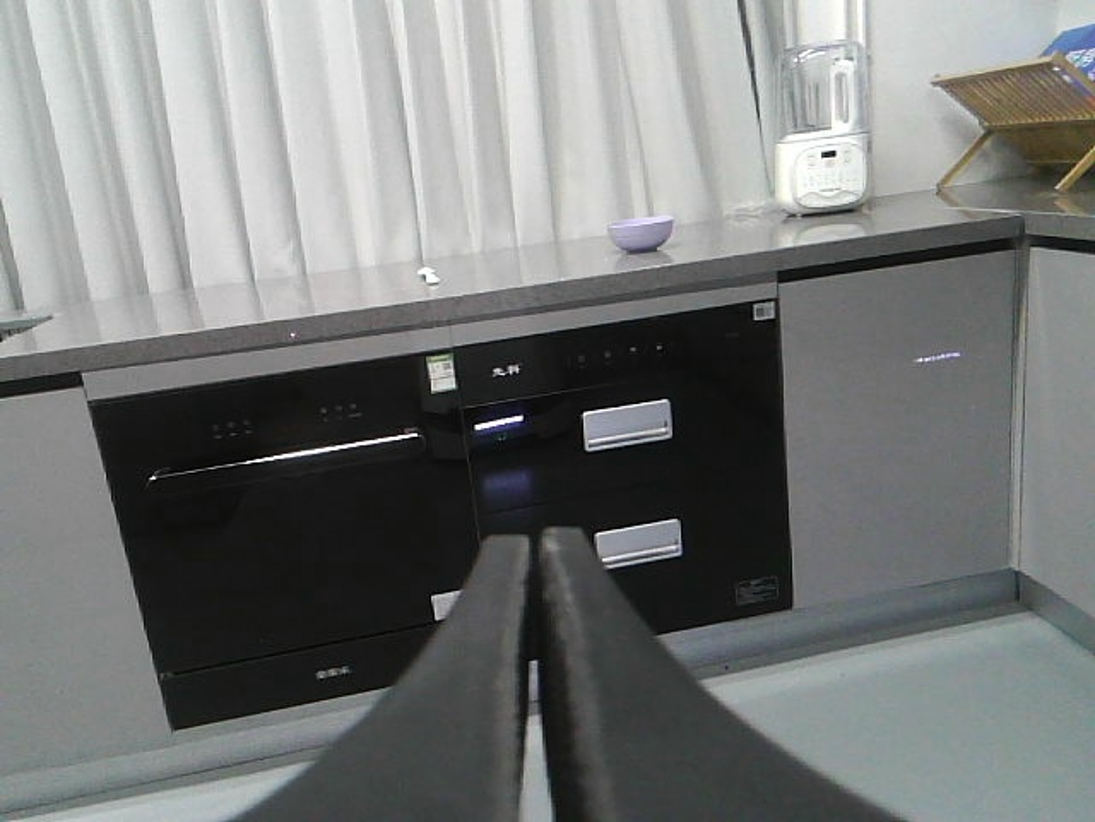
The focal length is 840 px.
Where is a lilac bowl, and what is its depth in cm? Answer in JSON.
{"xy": [637, 235], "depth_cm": 161.7}
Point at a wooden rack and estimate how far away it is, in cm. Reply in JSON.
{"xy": [1035, 103], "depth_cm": 184.9}
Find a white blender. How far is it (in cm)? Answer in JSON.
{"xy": [823, 149], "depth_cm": 183.2}
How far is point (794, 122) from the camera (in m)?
1.988
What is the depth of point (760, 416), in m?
1.564
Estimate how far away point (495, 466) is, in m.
1.504
